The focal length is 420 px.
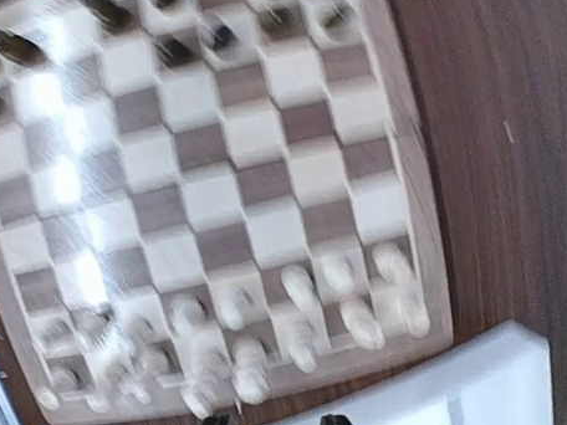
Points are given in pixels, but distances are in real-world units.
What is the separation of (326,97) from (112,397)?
0.23 m

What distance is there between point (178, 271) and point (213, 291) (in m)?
0.02

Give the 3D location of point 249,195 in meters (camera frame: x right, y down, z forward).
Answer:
(-0.019, -0.009, 0.234)

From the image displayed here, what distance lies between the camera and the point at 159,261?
0.766ft

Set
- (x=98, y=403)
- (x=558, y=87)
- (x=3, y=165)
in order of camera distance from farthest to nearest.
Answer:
(x=558, y=87), (x=98, y=403), (x=3, y=165)

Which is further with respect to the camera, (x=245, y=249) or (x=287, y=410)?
(x=287, y=410)

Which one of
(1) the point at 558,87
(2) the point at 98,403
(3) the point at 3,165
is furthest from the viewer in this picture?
(1) the point at 558,87

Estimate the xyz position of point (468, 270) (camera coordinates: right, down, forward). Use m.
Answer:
(0.131, 0.041, 0.279)

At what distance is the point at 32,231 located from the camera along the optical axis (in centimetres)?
22.4

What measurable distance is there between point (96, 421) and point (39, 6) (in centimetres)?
27.3

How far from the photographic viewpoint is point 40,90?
8.50 inches

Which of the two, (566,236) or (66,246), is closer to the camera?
(66,246)

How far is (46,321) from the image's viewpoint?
0.23 metres

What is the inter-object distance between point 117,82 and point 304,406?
246 mm

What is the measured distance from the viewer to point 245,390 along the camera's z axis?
0.20 meters

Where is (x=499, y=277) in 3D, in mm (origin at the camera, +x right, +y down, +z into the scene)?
(160, 48, 282)

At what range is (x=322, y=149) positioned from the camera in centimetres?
23.5

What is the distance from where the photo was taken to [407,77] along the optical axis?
0.768 feet

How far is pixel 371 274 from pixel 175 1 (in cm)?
19.7

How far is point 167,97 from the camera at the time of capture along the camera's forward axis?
224 mm

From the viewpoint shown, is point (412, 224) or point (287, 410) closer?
point (412, 224)

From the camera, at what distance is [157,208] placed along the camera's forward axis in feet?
0.75

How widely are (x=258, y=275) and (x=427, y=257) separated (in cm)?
10.3
